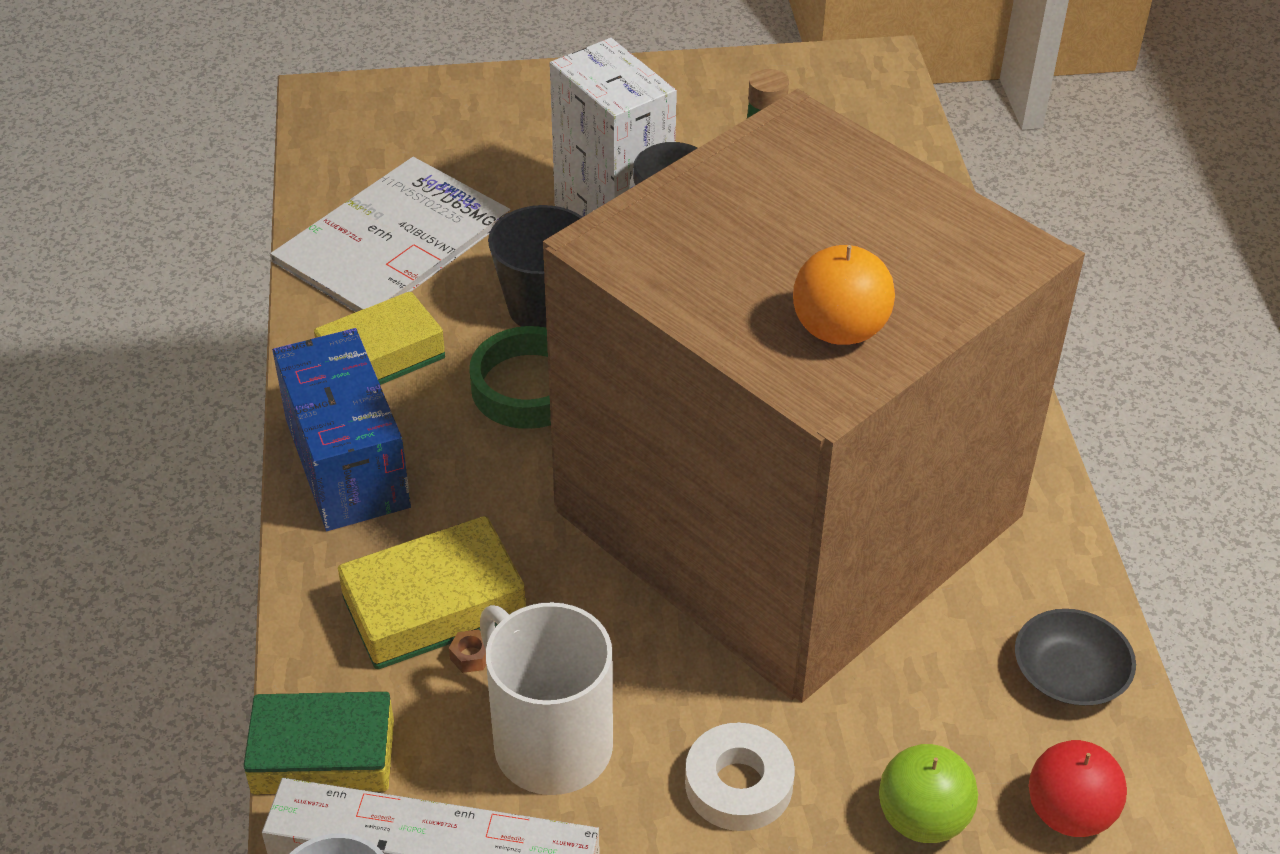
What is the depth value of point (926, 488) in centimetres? 118.9 centimeters
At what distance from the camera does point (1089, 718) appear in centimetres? 122.7 centimeters
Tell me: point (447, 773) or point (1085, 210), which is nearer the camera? Point (447, 773)
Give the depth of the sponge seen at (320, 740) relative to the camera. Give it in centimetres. 117.3 centimeters
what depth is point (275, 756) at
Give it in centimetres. 116.4 centimeters
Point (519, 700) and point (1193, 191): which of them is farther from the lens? Point (1193, 191)
